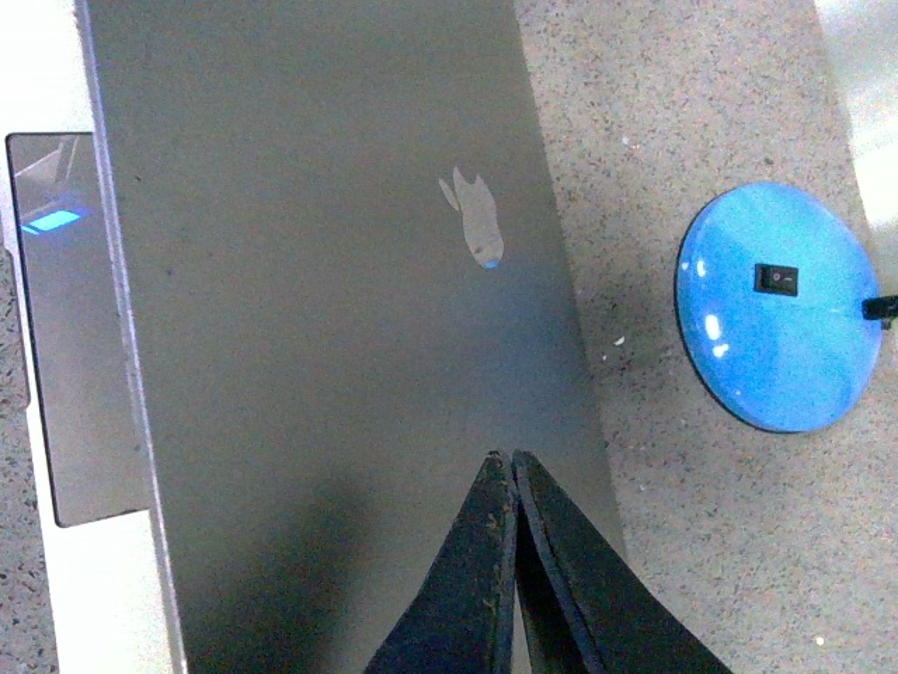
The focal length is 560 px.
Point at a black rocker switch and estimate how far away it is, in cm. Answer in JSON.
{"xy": [776, 278], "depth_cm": 27.1}
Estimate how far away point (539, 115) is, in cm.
27.6
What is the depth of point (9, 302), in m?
0.19
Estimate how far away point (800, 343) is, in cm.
28.5
